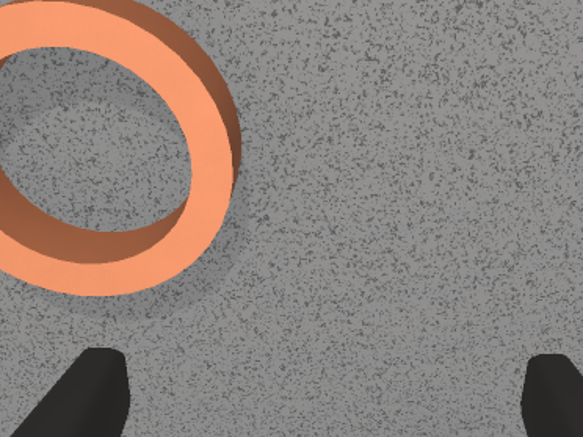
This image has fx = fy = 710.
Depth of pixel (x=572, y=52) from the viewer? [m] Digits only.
0.233

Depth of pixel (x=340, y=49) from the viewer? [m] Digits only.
0.238

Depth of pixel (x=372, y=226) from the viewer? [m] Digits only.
0.267

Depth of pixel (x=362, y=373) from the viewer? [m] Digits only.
0.299

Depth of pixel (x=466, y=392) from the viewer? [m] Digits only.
0.301

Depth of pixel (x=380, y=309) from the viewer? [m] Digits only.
0.284

